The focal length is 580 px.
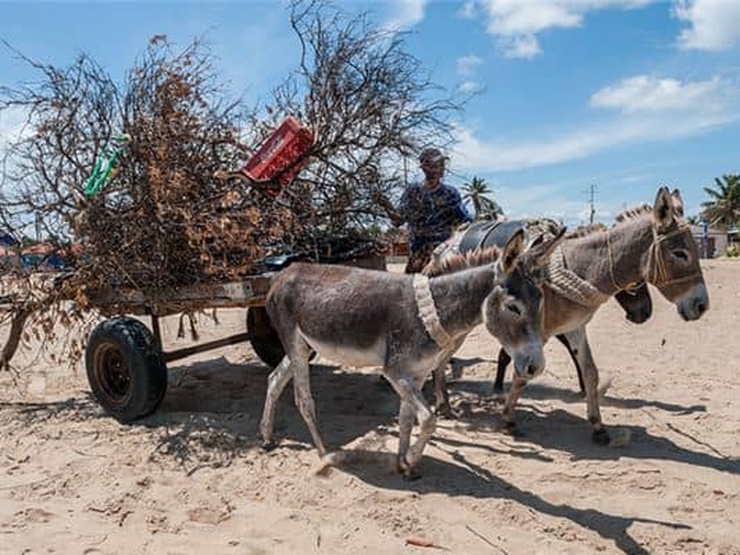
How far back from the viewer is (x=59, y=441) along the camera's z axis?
15.5ft

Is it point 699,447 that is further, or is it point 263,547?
point 699,447

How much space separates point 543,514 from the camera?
11.2 feet

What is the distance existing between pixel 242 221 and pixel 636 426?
3.77m

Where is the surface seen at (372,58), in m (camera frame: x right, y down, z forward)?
(0.03, -2.08, 5.56)

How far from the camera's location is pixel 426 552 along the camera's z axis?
120 inches

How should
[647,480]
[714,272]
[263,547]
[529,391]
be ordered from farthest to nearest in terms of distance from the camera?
[714,272]
[529,391]
[647,480]
[263,547]

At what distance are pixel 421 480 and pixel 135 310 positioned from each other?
3.04 m

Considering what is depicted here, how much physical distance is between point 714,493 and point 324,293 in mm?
2785

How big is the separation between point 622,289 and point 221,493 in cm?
317

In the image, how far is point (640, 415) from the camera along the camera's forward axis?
521 cm

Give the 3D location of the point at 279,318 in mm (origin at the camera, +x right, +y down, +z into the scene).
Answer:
(-670, 304, 4334)

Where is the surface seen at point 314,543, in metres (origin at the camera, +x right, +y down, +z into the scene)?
(-0.30, 1.45, 3.18)

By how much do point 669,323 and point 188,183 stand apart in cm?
762

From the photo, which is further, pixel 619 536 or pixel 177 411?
pixel 177 411

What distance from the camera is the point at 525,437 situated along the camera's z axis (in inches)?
186

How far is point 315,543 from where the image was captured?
3.18m

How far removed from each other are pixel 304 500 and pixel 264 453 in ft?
2.74

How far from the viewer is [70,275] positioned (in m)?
5.33

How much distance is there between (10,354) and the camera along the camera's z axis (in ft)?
19.5

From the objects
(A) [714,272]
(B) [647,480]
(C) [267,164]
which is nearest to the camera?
(B) [647,480]

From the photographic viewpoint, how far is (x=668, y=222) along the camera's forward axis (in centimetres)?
407

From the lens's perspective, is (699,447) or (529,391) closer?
(699,447)
